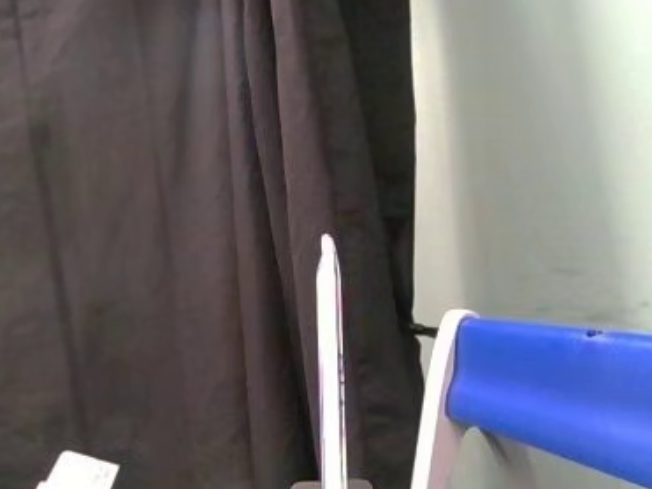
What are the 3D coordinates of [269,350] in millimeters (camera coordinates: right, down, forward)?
(-81, 152, 983)

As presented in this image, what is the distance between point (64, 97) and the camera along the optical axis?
1123 millimetres

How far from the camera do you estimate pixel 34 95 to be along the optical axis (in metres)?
1.117

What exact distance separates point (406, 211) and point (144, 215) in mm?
437

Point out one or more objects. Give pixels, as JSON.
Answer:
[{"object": "thermometer", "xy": [331, 401]}]

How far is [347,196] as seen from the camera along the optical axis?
35.34 inches

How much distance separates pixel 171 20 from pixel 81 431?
70.1 cm

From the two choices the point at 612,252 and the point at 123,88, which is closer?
the point at 612,252

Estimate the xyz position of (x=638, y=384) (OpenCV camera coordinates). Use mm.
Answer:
(149, 67, 336)

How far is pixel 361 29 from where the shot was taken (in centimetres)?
117.5

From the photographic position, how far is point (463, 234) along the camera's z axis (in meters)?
1.237

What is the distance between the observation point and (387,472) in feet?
2.877

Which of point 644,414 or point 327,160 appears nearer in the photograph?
point 644,414

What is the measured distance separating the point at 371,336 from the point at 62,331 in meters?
0.541

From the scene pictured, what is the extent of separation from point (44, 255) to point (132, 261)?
144 mm

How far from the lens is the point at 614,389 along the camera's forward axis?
0.350 m

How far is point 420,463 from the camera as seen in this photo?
48.8 centimetres

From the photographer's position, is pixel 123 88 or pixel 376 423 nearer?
pixel 376 423
